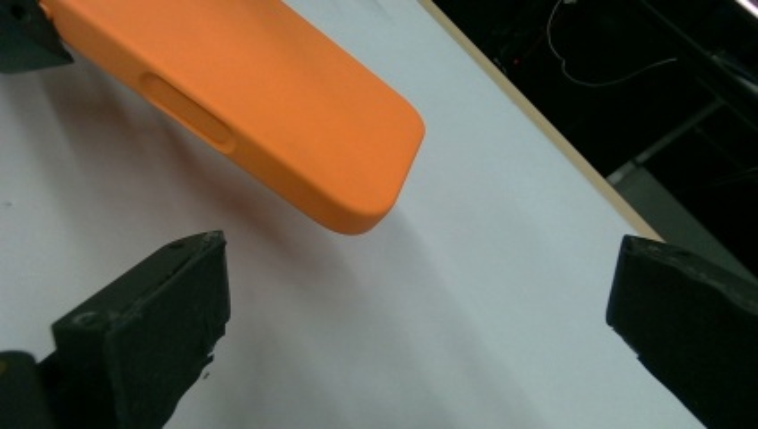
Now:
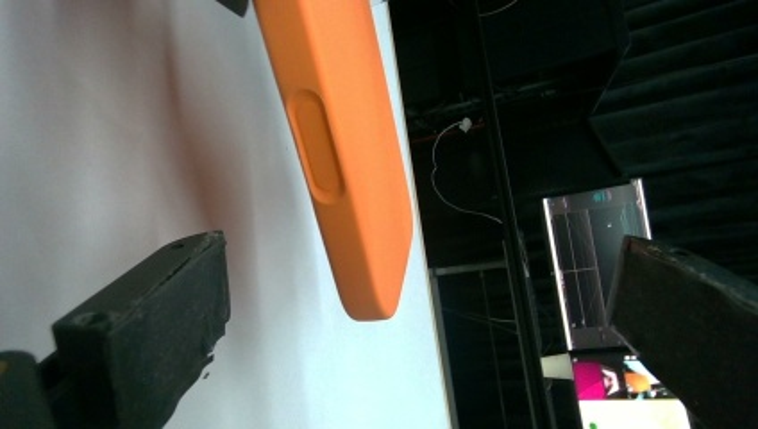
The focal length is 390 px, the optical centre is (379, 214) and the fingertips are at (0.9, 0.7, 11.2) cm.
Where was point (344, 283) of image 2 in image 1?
[305, 208]
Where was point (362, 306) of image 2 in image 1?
[333, 218]
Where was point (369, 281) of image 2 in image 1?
[324, 197]
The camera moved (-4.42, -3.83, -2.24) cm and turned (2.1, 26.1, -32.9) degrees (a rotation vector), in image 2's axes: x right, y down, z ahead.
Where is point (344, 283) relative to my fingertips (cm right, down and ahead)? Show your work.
Same point in image 1: (305, 208)
Lens distortion: small
Without the rotation = (305, 208) rotated by (-2.1, -26.1, 32.9) degrees = (115, 117)
Parallax in x = 115 − 344 = -229 px
Pixels from centre = 115 − 379 = -264 px
Depth = (focal length × move right − pixels from centre × move ahead) / parallax = (390 × (-4.42) − (-264) × (-2.24)) / (-229) = (-1723.8 − 591.36) / (-229) = -2315.16 / (-229) = 10.1 cm
Right of the camera = (x − centre x) × depth / focal length = (344 − 379) × 10.1 / 390 = -0.9 cm
Down from the camera = (y − centre y) × depth / focal length = (283 − 214) × 10.1 / 390 = 1.8 cm
From the fingertips = (right, down, depth) − fingertips = (-0.9, 1.8, 10.1) − (0.9, 0.7, 11.2) = (-1.8, 1.1, -1.1) cm
If I closed now, would that point be between the fingertips? yes
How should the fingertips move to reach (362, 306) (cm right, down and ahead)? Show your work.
Same point in image 1: (333, 218)
Lens distortion: small
Without the rotation = (333, 218) rotated by (-2.1, -26.1, 32.9) degrees = (141, 147)
Parallax in x = 141 − 362 = -221 px
Pixels from centre = 141 − 379 = -238 px
Depth = (focal length × move right − pixels from centre × move ahead) / parallax = (390 × (-4.42) − (-238) × (-2.24)) / (-221) = (-1723.8 − 533.12) / (-221) = -2256.92 / (-221) = 10.2 cm
Right of the camera = (x − centre x) × depth / focal length = (362 − 379) × 10.2 / 390 = -0.4 cm
Down from the camera = (y − centre y) × depth / focal length = (306 − 214) × 10.2 / 390 = 2.4 cm
From the fingertips = (right, down, depth) − fingertips = (-0.4, 2.4, 10.2) − (0.9, 0.7, 11.2) = (-1.3, 1.7, -1.0) cm
If I closed now, would that point be between the fingertips? maybe
